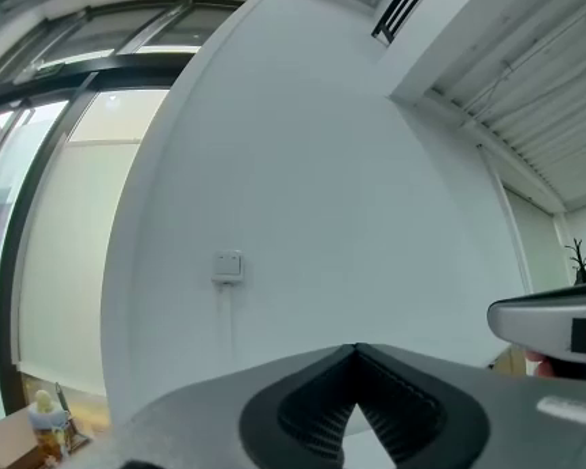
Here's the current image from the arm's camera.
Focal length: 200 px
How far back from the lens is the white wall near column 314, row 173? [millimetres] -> About 765 mm
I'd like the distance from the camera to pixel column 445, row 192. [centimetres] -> About 95 cm
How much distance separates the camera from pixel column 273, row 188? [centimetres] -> About 71 cm
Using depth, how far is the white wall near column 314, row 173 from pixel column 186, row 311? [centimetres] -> About 62 cm
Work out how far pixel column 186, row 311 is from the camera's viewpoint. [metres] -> About 0.53 m
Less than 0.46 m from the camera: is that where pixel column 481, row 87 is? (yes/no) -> No
